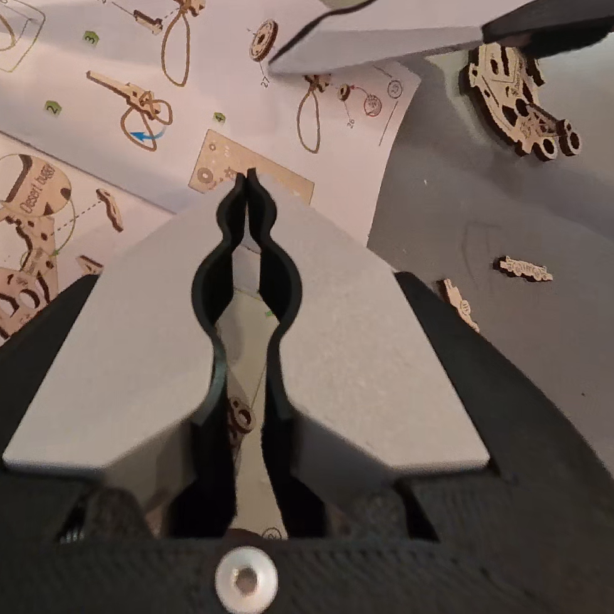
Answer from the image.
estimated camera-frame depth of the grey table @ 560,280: 0.244m
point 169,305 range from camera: 0.087m
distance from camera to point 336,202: 0.178m
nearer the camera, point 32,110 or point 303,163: Point 32,110
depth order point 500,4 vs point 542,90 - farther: Point 542,90
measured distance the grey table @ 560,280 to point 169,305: 0.209m
